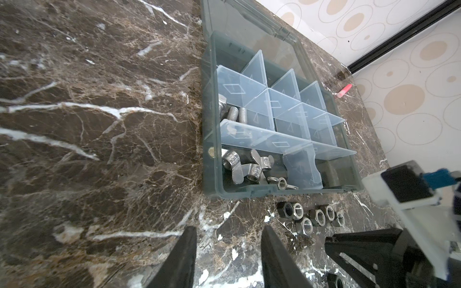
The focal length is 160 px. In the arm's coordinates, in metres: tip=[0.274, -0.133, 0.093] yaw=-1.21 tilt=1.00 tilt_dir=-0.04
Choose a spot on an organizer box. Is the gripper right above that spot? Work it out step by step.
Organizer box: at (210, 139)
Going straight down, the gripper lands at: (181, 231)
Gap right in the image ≈ 0.011 m
Gap up in the image ≈ 0.083 m
Image right, in the arm's axes = (cos(yaw), sin(yaw)) = (cos(-1.21), sin(-1.21)) = (0.353, -0.936)
Image up, in the arm's axes = (-sin(yaw), cos(yaw)) = (0.936, 0.353)
Move = gap right × image right + gap up × image up = 0.011 × (0.353, -0.936) + 0.083 × (0.936, 0.353) = (0.082, 0.019) m
Target = tip + move = (0.274, -0.133) + (0.082, 0.019) = (0.356, -0.114) m
Length of the move = √(0.082² + 0.019²) = 0.084 m
Lined up (within 0.02 m)? 0.084 ≥ 0.02, so no
